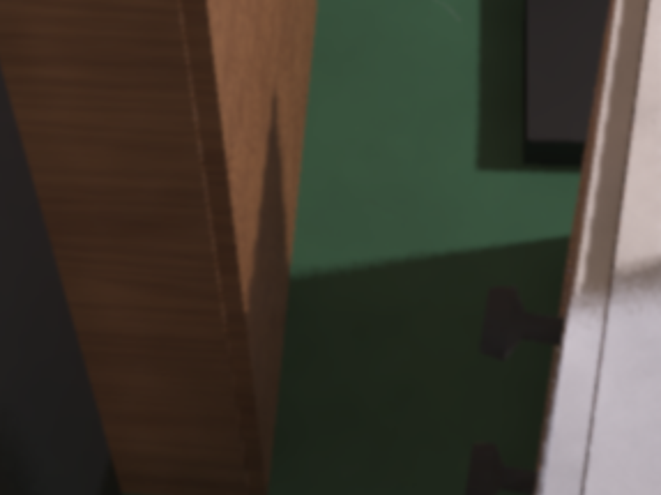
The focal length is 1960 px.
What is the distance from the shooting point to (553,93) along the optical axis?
3.264 feet

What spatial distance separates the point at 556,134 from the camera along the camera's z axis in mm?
983

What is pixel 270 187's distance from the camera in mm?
836

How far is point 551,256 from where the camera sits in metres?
0.976

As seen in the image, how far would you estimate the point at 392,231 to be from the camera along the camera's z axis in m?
0.985

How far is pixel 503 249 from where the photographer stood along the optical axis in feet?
3.210
